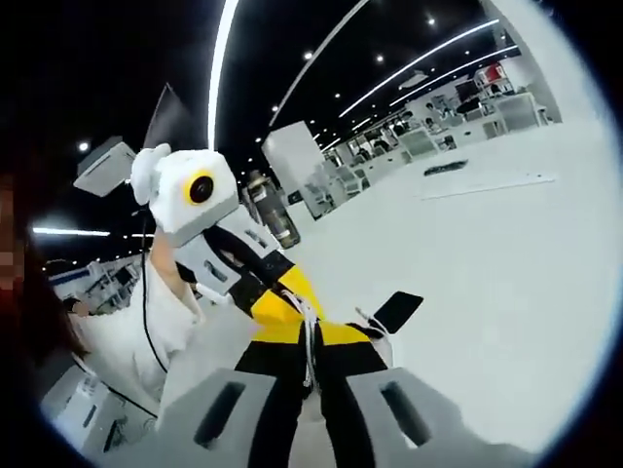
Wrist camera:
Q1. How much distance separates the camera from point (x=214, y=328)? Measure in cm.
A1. That's 32.3 cm.

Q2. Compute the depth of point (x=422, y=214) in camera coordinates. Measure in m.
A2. About 0.390 m.

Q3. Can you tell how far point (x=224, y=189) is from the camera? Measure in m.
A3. Maybe 0.160 m.

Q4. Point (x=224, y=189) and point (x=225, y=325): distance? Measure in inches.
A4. Straight line: 10.6 in.

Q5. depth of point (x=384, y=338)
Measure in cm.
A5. It's about 16.2 cm away.

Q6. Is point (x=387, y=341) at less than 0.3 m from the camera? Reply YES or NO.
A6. YES

